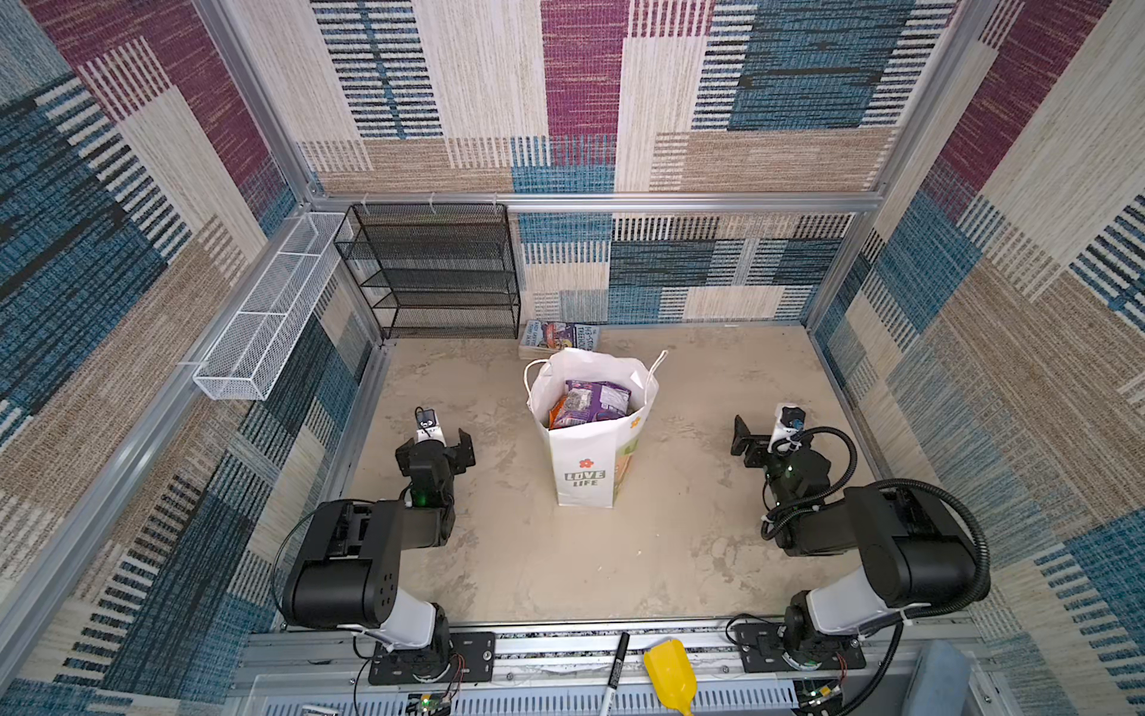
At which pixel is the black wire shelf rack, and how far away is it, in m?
(404, 255), 1.081 m
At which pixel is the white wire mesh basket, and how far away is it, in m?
(242, 361), 0.709 m
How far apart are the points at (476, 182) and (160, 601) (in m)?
0.861
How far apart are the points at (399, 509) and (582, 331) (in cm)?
77.9
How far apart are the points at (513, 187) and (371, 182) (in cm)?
29.2
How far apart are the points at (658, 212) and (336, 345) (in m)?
0.815
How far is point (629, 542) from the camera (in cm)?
86.9
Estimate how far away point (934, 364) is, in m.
0.855
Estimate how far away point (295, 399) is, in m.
0.906
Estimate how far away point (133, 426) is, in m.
0.570
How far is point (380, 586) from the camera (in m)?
0.450
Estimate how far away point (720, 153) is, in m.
0.923
